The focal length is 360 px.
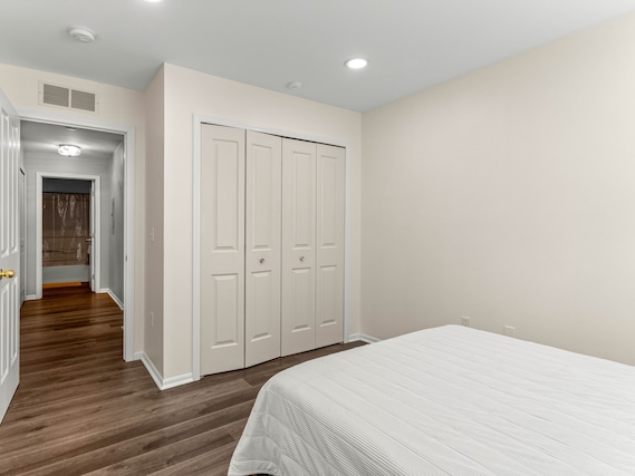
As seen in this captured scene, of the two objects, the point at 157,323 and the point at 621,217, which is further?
the point at 157,323

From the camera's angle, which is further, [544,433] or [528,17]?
[528,17]

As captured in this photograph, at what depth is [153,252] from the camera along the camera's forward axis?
3.01 metres

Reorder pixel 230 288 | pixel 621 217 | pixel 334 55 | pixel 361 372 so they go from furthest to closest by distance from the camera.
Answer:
pixel 230 288 → pixel 334 55 → pixel 621 217 → pixel 361 372

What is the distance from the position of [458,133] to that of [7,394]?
12.4 ft

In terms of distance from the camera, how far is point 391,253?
361 centimetres

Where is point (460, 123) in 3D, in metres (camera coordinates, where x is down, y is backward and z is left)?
(-0.94, -2.99, -1.17)

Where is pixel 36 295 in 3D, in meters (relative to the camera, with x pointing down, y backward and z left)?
(0.98, -6.05, 4.78)

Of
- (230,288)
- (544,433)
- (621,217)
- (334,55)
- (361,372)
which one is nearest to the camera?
(544,433)

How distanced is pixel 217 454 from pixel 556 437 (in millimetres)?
1621

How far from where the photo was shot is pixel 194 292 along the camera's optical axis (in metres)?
2.87

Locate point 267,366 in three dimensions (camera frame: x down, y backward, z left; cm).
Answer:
(115, -323, 45)

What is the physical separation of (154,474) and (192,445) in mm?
268

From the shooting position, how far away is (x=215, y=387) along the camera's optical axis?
2768mm

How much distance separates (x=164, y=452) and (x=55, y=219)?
7.12 m

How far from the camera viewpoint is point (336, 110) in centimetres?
375

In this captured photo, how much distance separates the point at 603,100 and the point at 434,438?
2.27 m

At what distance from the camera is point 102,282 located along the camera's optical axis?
6.73 m

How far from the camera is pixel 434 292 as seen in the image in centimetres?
320

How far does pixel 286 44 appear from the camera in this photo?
8.02 feet

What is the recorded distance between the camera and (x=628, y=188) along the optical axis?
2110mm

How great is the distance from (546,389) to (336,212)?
262 centimetres

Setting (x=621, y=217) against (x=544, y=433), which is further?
(x=621, y=217)
